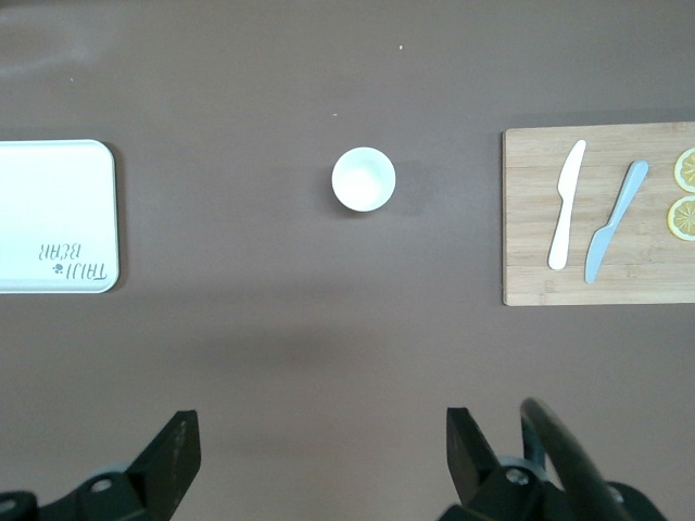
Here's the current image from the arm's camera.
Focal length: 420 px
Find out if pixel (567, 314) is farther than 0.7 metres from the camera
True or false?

False.

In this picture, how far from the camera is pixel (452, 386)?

Estimated at 0.597 metres.

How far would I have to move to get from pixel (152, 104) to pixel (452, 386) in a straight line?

The distance is about 0.585 metres.

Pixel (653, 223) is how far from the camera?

Depth: 0.557 metres.

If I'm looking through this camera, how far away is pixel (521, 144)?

0.561 metres.

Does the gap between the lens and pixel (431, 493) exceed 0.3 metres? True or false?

True.

